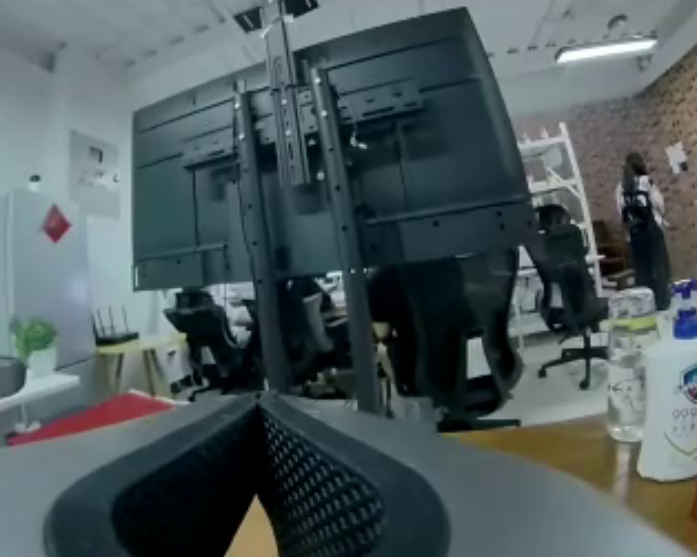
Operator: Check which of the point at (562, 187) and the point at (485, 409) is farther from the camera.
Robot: The point at (562, 187)
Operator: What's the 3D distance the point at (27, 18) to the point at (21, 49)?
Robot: Around 0.8 feet
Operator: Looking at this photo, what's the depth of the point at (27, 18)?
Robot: Around 3.9 feet
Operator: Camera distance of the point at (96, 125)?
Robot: Around 6.2 feet
